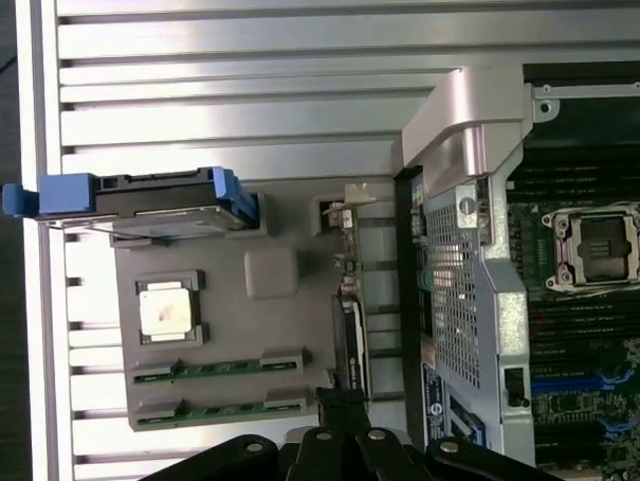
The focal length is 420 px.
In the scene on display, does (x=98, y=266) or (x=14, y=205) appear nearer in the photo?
(x=14, y=205)

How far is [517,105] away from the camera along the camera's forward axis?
217 mm

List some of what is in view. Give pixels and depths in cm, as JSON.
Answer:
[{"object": "ram", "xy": [221, 367], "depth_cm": 35.6}, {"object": "processor chip", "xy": [170, 310], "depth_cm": 35.1}]

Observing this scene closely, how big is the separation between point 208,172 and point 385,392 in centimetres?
26.1

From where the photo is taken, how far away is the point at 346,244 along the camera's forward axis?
0.330m

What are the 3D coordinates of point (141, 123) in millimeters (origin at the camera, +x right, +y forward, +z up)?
(-164, 383, 107)

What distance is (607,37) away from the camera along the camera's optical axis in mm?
394

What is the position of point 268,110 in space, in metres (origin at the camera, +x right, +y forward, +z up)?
(-0.048, 0.388, 0.120)

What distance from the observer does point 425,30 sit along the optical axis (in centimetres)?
39.3

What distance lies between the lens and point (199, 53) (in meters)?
0.388

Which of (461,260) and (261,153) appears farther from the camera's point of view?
(261,153)

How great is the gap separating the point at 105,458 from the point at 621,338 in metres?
0.477

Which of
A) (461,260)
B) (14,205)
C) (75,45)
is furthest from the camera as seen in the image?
(75,45)

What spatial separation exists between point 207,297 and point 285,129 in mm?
167

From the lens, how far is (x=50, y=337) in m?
0.376

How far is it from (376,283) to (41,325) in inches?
12.00

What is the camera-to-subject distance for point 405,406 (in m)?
0.361

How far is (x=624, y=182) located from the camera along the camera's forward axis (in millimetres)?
370
